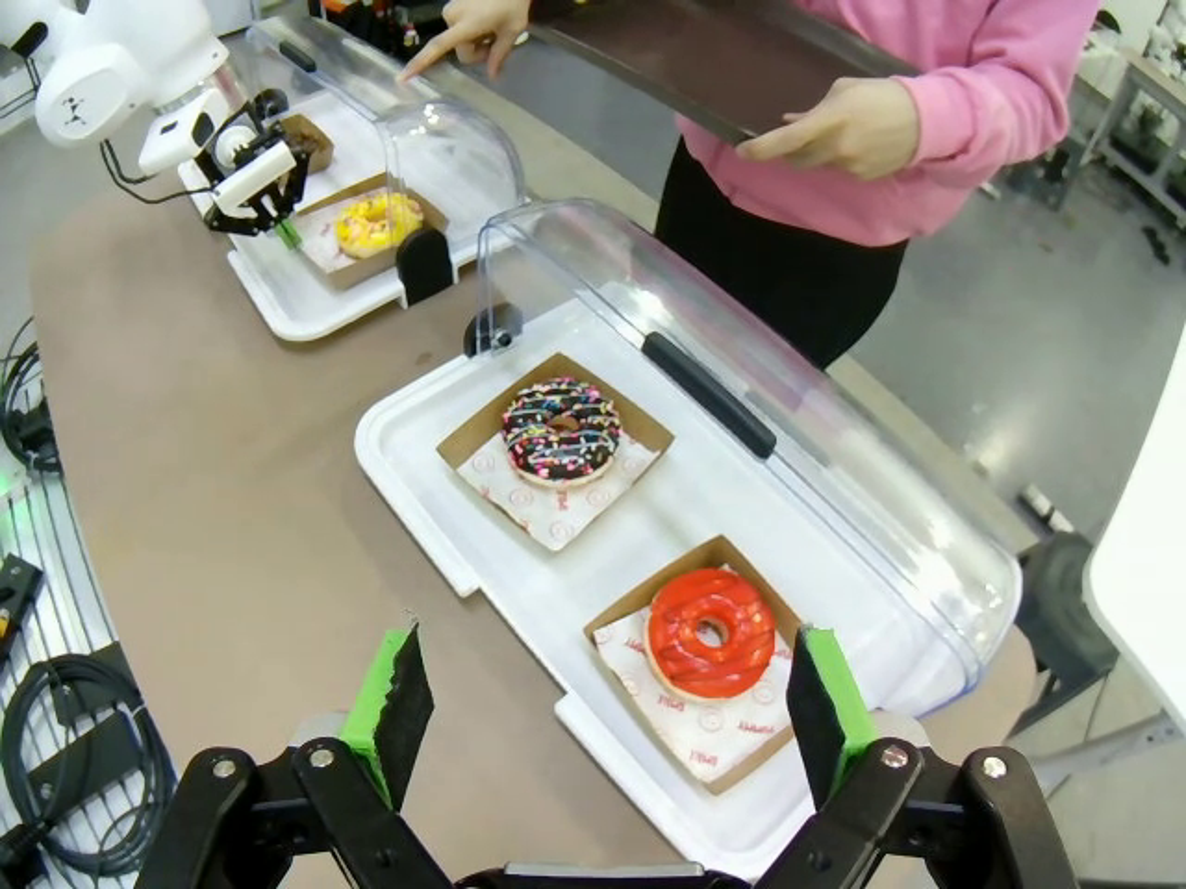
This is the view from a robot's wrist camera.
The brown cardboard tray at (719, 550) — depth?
18.9 in
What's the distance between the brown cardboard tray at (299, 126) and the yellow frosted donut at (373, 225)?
11.7 in
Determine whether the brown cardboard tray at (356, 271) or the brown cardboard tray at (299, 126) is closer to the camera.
the brown cardboard tray at (356, 271)
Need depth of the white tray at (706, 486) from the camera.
21.4 in
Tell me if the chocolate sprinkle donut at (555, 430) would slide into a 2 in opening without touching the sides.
nope
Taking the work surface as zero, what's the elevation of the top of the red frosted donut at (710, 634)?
1.9 in
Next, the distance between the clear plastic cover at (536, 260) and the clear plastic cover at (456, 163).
8.9 in
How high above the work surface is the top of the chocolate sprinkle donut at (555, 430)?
1.9 in
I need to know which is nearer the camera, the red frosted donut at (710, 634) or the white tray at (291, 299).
the red frosted donut
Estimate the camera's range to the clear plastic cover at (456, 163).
22.4 in
